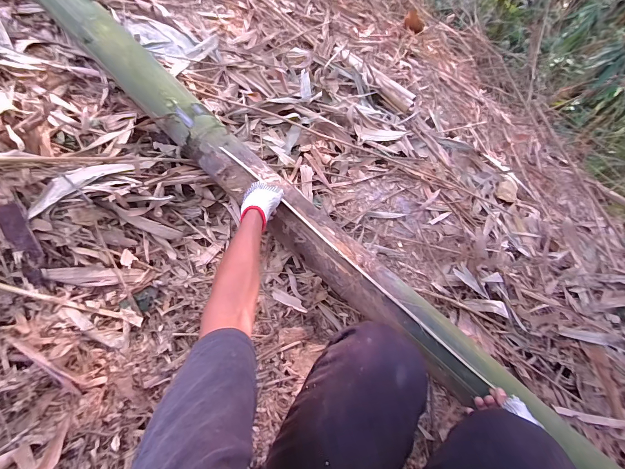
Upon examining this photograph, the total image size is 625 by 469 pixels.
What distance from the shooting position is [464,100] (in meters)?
1.492

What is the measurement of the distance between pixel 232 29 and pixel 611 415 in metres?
1.621

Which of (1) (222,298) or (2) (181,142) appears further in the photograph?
(2) (181,142)

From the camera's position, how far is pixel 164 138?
0.826 metres

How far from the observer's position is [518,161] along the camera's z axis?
4.815 ft

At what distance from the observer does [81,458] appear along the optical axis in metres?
0.520

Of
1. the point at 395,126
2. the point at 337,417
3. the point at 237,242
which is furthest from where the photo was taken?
the point at 395,126

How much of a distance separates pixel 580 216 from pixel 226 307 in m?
1.758

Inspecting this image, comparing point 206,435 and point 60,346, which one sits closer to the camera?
point 206,435

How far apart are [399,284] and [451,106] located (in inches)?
45.30

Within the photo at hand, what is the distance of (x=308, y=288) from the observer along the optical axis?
76.5cm

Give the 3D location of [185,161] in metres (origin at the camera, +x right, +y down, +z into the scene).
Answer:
(-0.338, -0.195, 0.805)

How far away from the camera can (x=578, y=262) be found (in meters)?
0.917

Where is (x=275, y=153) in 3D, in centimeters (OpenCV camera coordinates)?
(-11.0, -24.0, 89.7)

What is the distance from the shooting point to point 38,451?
508 mm

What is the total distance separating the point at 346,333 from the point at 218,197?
559 millimetres

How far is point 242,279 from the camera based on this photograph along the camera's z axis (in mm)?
412

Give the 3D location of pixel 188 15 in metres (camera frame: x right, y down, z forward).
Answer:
(-0.457, -0.805, 1.107)

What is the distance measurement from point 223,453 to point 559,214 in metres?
1.719

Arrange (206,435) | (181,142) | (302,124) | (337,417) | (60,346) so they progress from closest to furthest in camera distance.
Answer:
(206,435)
(337,417)
(60,346)
(181,142)
(302,124)

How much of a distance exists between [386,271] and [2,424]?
74.7 centimetres

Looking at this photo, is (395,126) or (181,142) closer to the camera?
(181,142)

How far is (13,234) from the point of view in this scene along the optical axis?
1.959ft
